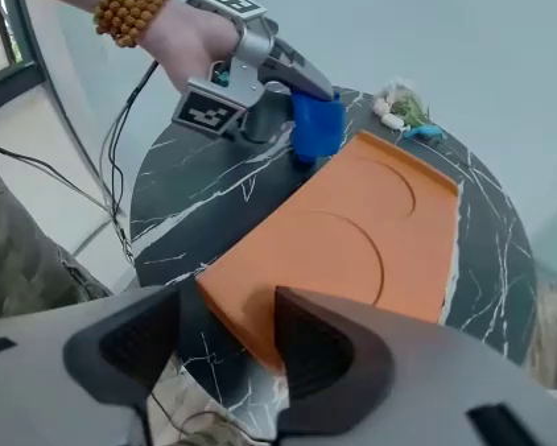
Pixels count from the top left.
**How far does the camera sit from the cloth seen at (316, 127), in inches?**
8.1 in

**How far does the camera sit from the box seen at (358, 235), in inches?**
6.2 in

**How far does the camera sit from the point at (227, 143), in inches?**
12.5 in

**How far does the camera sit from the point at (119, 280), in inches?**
26.7 in

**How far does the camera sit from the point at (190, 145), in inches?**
11.9 in

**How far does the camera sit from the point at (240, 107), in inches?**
5.3 in

